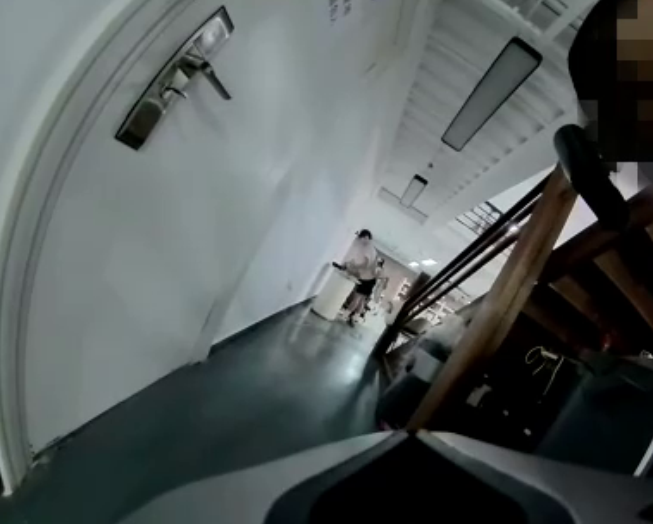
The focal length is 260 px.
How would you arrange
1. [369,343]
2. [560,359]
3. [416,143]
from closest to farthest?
[560,359], [416,143], [369,343]

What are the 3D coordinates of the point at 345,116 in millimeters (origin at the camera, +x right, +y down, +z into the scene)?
(72, -822, 1425)

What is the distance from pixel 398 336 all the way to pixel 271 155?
2748mm

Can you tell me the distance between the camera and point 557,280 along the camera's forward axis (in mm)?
989

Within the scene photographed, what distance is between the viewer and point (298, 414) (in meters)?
1.325

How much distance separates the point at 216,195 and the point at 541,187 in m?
1.895

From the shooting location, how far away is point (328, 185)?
1945 millimetres

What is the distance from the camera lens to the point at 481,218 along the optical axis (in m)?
4.500

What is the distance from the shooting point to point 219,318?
1367 mm

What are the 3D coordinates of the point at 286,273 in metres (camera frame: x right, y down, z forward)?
(-0.335, 0.091, 2.264)

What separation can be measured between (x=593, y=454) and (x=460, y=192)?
3434 mm

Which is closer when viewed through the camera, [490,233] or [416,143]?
[490,233]

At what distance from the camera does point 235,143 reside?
0.820 metres

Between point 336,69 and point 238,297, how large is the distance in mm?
1239

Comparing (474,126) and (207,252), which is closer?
(207,252)

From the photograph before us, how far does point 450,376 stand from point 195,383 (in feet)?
4.138

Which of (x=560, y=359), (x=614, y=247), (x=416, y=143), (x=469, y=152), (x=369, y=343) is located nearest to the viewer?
(x=614, y=247)

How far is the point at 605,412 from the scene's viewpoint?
34.1 cm

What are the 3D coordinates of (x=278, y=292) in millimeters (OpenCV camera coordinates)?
(-422, 254, 2313)

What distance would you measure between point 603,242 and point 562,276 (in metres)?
0.280

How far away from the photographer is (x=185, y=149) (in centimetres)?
65.6

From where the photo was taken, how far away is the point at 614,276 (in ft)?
2.469

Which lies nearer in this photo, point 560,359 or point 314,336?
point 560,359
